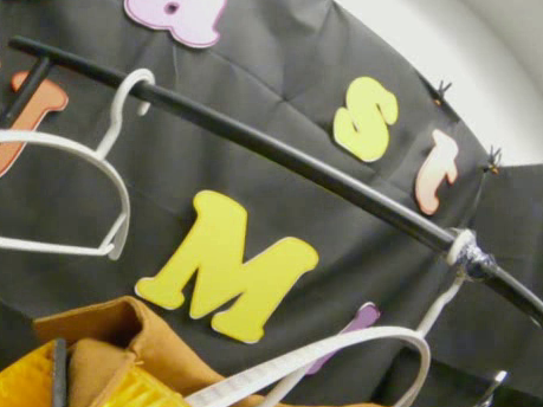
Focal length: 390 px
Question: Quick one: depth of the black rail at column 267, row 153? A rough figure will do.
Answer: I'd say 26 centimeters.

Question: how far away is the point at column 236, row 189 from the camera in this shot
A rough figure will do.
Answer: That's 72 centimeters.

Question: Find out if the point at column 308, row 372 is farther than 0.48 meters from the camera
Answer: yes

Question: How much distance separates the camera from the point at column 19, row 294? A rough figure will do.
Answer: It's 54 centimeters away.

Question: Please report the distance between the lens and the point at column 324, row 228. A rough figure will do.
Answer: I'd say 83 centimeters.

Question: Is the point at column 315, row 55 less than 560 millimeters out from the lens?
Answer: no

